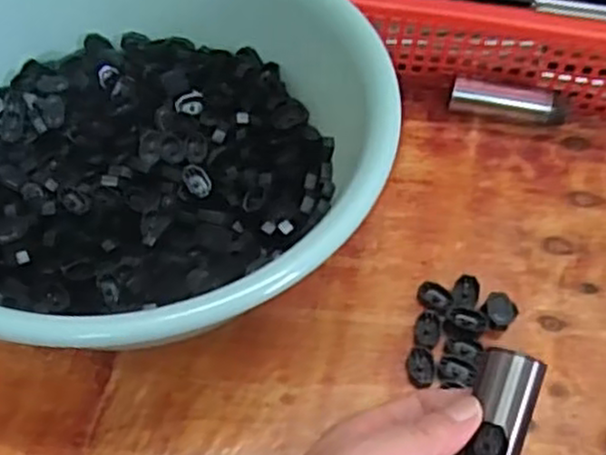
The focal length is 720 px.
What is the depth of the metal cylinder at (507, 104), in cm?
48.3
